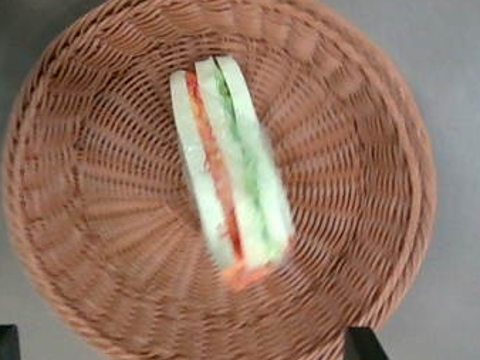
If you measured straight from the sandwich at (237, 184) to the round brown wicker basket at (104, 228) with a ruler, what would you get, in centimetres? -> 15.6 cm
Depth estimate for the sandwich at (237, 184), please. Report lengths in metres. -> 0.314 m
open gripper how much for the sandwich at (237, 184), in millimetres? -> 50 mm
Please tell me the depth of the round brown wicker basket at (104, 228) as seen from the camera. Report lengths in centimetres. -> 42.6 cm
